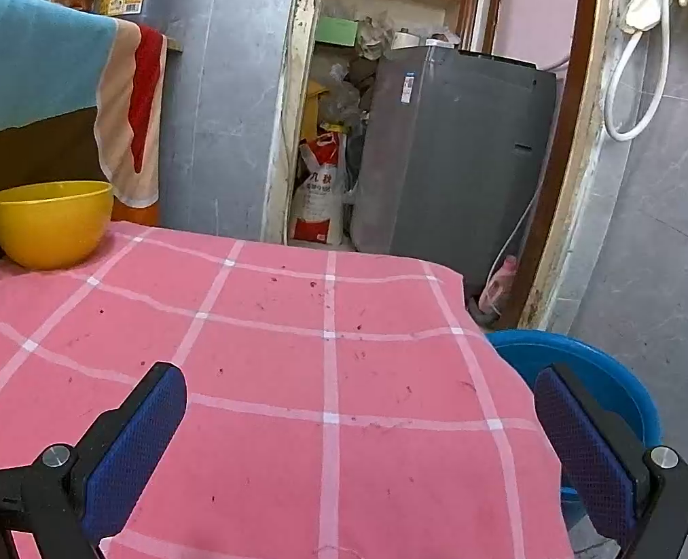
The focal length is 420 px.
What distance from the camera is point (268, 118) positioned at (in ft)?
2.421

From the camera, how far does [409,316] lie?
0.355m

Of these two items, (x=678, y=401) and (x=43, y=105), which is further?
(x=678, y=401)

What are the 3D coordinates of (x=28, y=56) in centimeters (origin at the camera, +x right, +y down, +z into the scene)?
(-26.6, -17.7, 23.3)

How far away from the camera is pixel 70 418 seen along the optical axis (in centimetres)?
18.7

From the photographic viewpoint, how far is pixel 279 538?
16.3cm

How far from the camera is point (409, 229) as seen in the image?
1.259 meters

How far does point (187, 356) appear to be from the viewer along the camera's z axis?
26.6 cm

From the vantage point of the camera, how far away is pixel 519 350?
19.88 inches

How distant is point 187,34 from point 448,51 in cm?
73.1

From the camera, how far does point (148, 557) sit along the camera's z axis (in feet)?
0.453

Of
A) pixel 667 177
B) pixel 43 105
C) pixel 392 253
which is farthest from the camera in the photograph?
pixel 392 253

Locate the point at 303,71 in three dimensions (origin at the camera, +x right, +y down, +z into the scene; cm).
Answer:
(-7.9, -39.2, 71.9)

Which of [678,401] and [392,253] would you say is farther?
[392,253]

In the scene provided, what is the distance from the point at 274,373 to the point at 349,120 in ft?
5.225

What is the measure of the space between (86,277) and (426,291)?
12.19 inches

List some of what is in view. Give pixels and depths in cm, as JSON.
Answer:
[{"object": "pink checked cloth", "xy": [252, 401], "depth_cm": 24.0}, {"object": "yellow plastic bowl", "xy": [50, 222], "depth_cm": 27.9}]

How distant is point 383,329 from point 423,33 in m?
1.984
